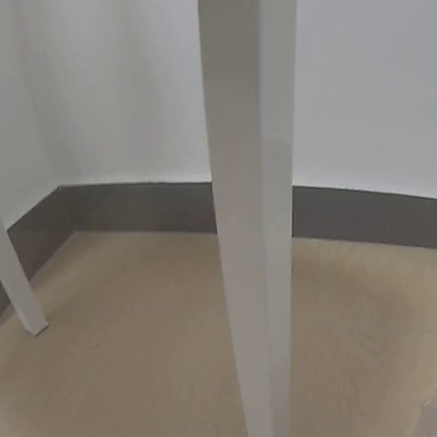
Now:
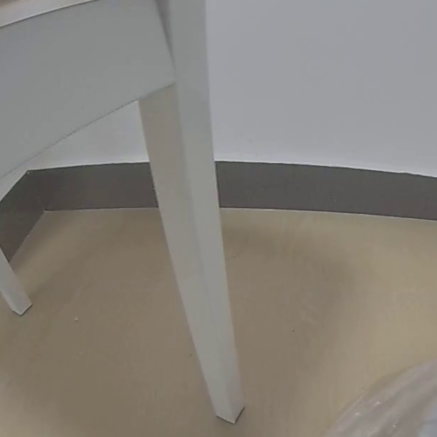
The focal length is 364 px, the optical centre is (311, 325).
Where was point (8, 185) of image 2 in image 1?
[34, 198]
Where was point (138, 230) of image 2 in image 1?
[174, 255]
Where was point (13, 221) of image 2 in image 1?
[37, 239]
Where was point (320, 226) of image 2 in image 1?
[373, 258]
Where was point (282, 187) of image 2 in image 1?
[332, 214]
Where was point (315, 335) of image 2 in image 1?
[375, 376]
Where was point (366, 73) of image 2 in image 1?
[427, 90]
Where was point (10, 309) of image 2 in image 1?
[23, 328]
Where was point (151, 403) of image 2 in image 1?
out of view
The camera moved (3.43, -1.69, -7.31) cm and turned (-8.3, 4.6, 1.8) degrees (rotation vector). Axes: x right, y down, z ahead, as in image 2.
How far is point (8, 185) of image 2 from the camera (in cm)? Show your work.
In image 1: (34, 198)
Lens distortion: too large to triangulate
Estimated depth ≈ 48.7 cm
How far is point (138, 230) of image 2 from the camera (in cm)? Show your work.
In image 1: (174, 255)
Lens distortion: too large to triangulate
Estimated depth ≈ 58.6 cm
